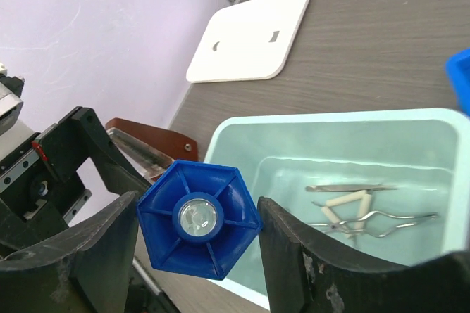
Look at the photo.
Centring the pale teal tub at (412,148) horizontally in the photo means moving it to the left.
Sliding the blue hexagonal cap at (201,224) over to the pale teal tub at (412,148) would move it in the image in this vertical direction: up.
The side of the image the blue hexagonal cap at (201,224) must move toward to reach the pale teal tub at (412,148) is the right.
